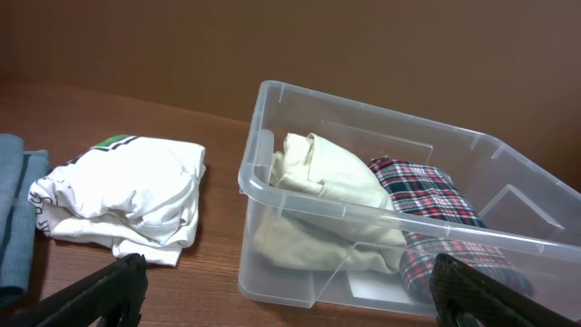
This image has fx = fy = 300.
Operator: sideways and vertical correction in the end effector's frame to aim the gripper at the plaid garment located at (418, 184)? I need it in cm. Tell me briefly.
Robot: Shift 17.5 cm right and 13.1 cm down.
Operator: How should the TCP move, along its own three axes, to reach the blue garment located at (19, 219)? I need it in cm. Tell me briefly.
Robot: Go 23.4 cm left, 8.1 cm down and 13.3 cm forward.
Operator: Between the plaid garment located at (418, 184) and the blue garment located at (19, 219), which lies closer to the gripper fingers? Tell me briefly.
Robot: The blue garment is the closer one.
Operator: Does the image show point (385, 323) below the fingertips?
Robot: Yes.
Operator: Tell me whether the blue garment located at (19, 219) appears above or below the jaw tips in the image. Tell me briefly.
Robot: In the image, the blue garment located at (19, 219) is above the jaw tips.
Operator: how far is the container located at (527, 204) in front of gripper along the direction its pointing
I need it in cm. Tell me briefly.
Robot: Approx. 25.3 cm.
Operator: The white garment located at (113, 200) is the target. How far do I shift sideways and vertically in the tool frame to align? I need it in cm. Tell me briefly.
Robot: Go 16.7 cm left and 8.0 cm down.
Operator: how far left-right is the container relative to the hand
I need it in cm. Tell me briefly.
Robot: It's 31.3 cm right.
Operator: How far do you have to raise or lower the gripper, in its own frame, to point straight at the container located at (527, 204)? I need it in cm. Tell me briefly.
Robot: Shift 14.6 cm down.
